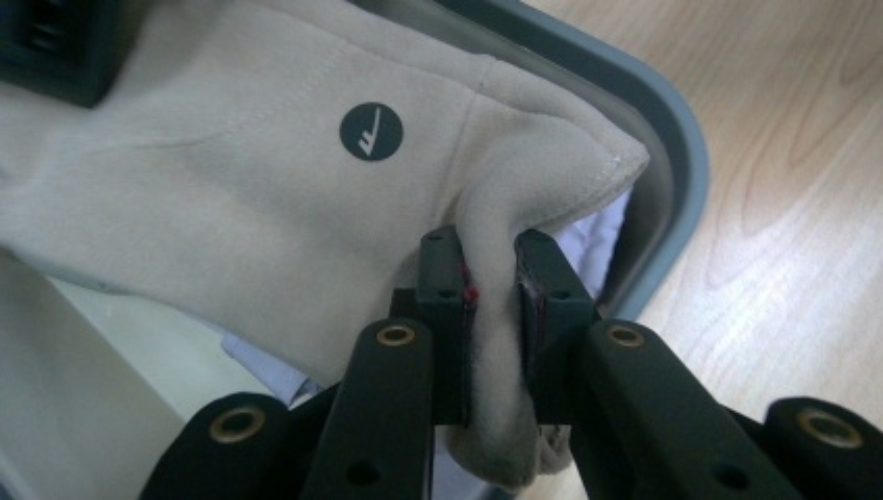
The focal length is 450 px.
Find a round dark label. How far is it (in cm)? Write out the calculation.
Location: (371, 130)
Edges: (352, 152), (392, 112)
Span in pixels = sqrt((392 - 352)**2 + (152 - 112)**2) = 57 px
Real span ~ 1.7 cm
Depth = focal length * real span / span in pixels = 450 * 1.7 / 57 = 13.4 cm
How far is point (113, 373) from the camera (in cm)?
19.9
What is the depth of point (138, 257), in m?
0.150
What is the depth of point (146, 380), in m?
0.197
